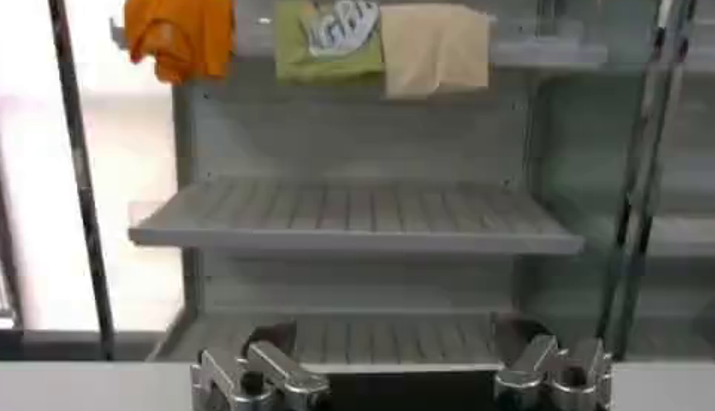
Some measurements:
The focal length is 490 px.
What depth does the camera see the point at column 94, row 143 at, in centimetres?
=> ~156.7 centimetres
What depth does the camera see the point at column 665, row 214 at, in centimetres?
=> ~114.1 centimetres
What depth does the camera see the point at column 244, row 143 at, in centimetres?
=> ~132.5 centimetres
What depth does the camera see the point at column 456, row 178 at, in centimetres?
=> ~133.6 centimetres
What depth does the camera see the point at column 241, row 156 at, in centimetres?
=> ~133.4 centimetres
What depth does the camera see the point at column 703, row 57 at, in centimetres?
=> ~84.7 centimetres
